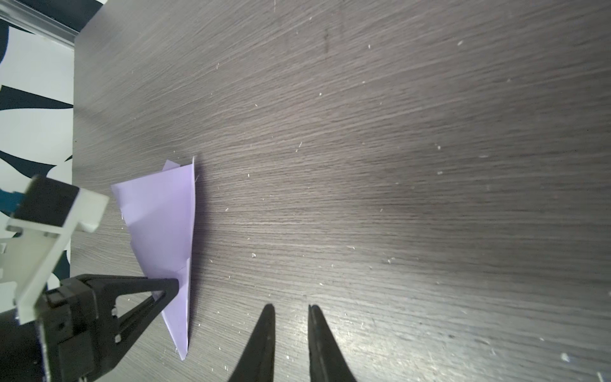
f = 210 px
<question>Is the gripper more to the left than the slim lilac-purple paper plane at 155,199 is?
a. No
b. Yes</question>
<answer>a</answer>
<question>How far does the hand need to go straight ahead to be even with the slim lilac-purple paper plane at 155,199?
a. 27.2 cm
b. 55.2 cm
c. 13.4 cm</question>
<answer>c</answer>
